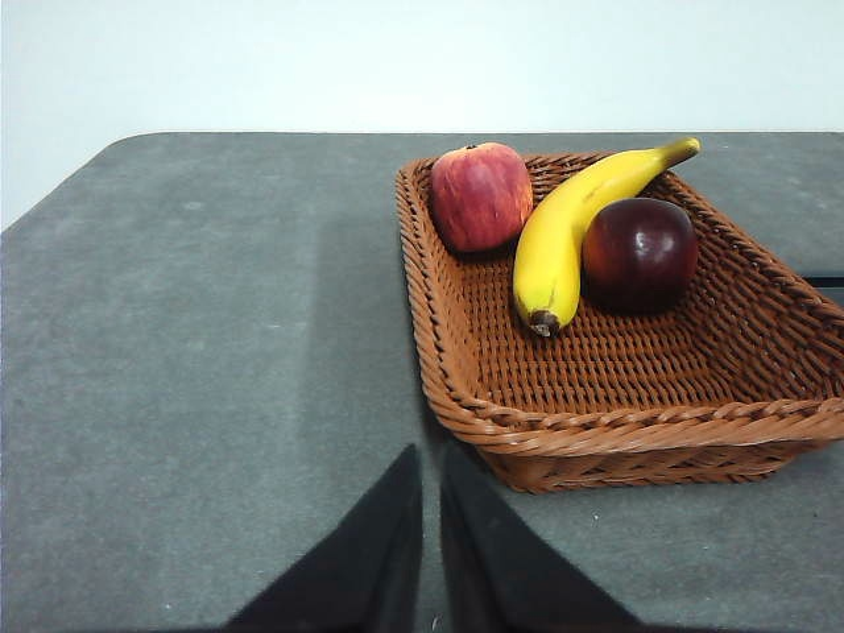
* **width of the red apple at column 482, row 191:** 6.8 cm
